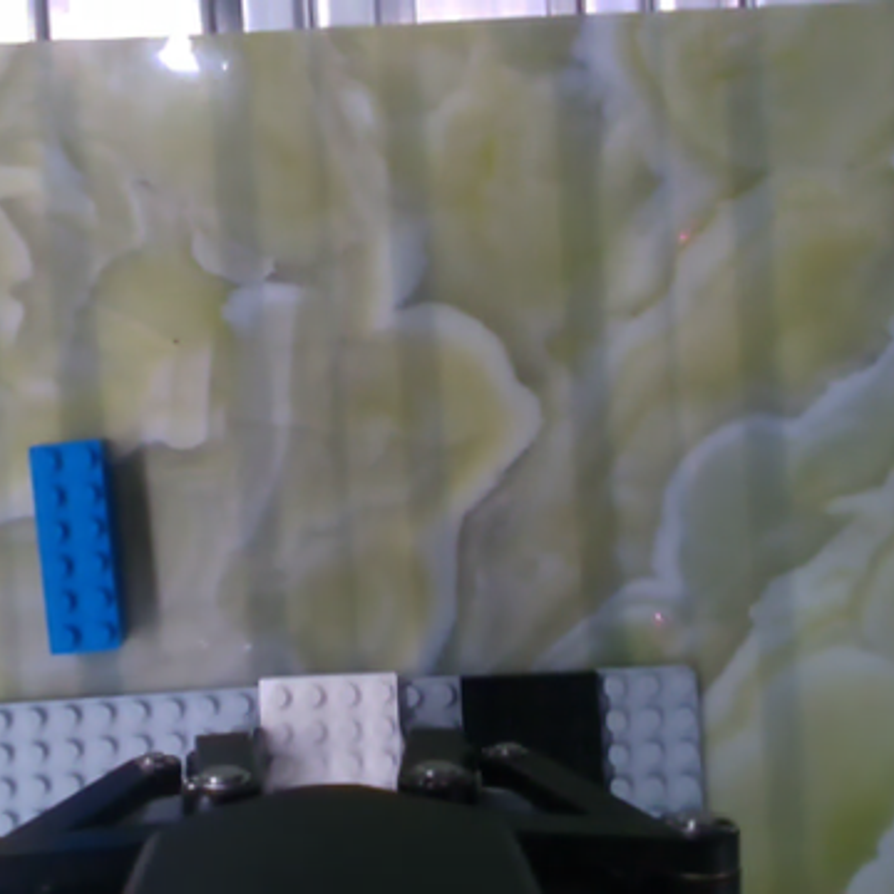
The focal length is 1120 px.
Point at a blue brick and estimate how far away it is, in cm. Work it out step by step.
Pixel: (75, 517)
Edge pixels: (66, 443), (88, 652)
Size in pixels = sqrt((88 - 66)^2 + (652 - 443)^2) = 210 px
Real size ≈ 4.8 cm
Depth = focal length * real size / size in pixels = 1120 * 4.8 / 210 = 25.6 cm
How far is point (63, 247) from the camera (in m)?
0.261
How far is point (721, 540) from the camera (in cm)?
26.5
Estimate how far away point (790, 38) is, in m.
0.262
